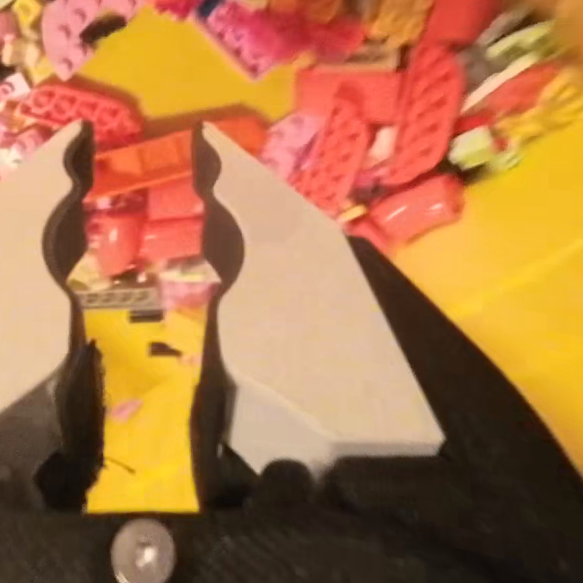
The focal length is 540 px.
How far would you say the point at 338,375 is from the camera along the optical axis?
0.079 metres

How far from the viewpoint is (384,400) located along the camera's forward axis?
77mm

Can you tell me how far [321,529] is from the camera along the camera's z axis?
60 millimetres

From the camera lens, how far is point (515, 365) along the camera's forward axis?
0.170 m

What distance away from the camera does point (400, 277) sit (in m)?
0.095

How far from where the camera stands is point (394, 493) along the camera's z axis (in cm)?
6.9

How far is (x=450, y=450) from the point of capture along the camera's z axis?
0.075m
